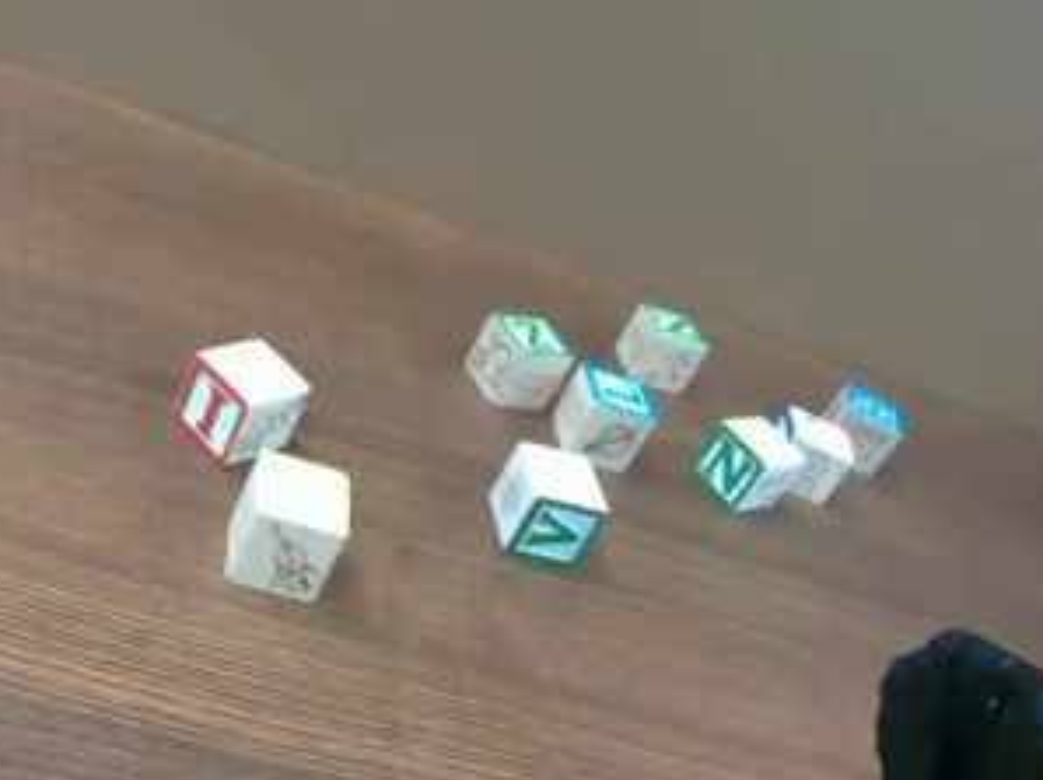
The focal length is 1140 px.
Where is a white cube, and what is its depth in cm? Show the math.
Location: (288, 519)
Edges: (270, 590), (309, 463)
Size in pixels = √((309 − 270)² + (590 − 463)²) = 133 px
Actual size ≈ 4.0 cm
Distance = focal length × actual size ÷ size in pixels = 1140 × 4.0 ÷ 133 = 34.3 cm
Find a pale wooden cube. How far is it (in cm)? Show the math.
Location: (547, 501)
Edges: (491, 492), (607, 518)
Size in pixels = √((607 − 491)² + (518 − 492)²) = 119 px
Actual size ≈ 4.2 cm
Distance = focal length × actual size ÷ size in pixels = 1140 × 4.2 ÷ 119 = 40.2 cm
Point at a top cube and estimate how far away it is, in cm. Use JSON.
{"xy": [663, 344], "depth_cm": 55.4}
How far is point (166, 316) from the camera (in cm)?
45.5
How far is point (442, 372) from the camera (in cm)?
50.2
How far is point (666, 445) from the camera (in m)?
0.526
